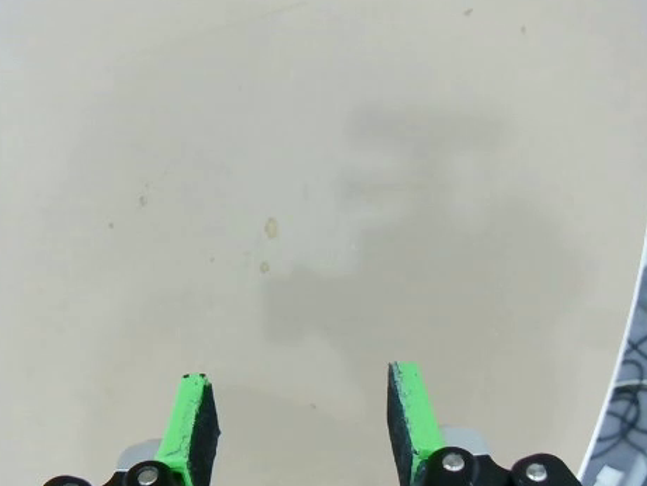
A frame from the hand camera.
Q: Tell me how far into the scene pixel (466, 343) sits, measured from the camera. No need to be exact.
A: The camera is separated from pixel (466, 343) by 288 mm.
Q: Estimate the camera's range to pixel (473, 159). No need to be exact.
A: From where the picture was taken, pixel (473, 159) is about 273 mm away.
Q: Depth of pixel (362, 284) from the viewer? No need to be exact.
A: From the lens, pixel (362, 284) is about 286 mm away.
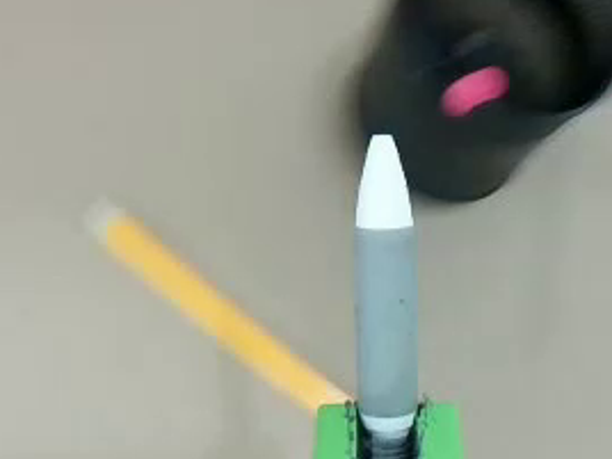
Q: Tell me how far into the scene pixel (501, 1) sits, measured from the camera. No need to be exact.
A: The camera is separated from pixel (501, 1) by 284 mm.
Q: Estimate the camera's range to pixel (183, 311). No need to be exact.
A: From where the picture was taken, pixel (183, 311) is about 317 mm away.
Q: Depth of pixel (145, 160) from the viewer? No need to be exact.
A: From the lens, pixel (145, 160) is about 329 mm away.
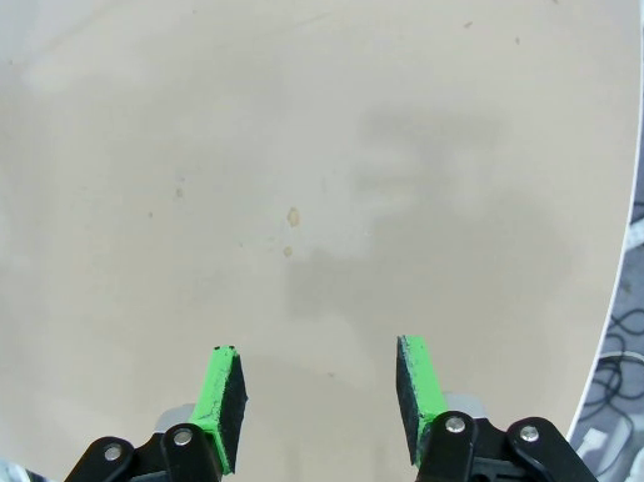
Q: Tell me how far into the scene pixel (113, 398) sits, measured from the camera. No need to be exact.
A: The camera is separated from pixel (113, 398) by 322 mm.
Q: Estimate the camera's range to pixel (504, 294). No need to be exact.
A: From where the picture was taken, pixel (504, 294) is about 281 mm away.
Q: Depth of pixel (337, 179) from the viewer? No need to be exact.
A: From the lens, pixel (337, 179) is about 278 mm away.
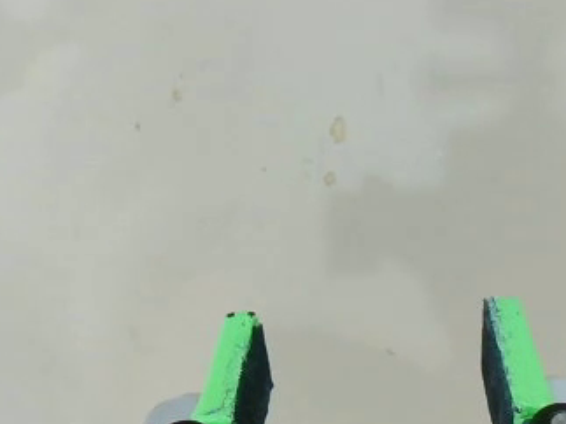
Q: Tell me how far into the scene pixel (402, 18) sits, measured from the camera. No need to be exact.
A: The camera is separated from pixel (402, 18) by 264 mm.
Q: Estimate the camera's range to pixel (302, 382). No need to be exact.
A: From where the picture was taken, pixel (302, 382) is about 317 mm away.
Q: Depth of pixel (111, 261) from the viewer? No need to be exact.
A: From the lens, pixel (111, 261) is about 326 mm away.
